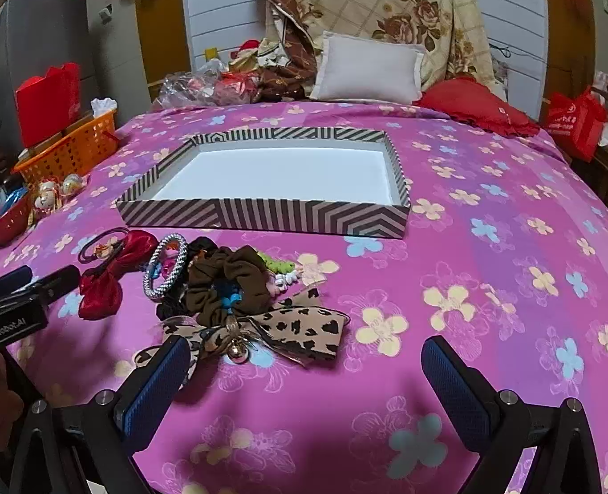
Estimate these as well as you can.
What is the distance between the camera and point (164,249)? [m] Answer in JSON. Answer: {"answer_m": 0.238}
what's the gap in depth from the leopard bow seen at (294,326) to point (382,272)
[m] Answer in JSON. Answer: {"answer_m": 0.068}
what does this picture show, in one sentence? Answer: a robot-style gripper in front of a pile of hair ties and bows next to an empty patterned box on a purple flowery bed.
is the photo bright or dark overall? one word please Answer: bright
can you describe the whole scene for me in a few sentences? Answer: an open, empty box with a black and light zigzag pattern sits on a bed covered with a purple floral sheet, with a pile of hair accessories in front of it, including a leopard print bow, a brown scrunchie and a dark red bow. two black gripper fingers reach in from the bottom of the frame. at the back there are pillows, a patterned curtain or cloth and some plastic bags, with an orange basket off to the left.
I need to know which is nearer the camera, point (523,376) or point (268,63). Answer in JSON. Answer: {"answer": "point (523,376)"}
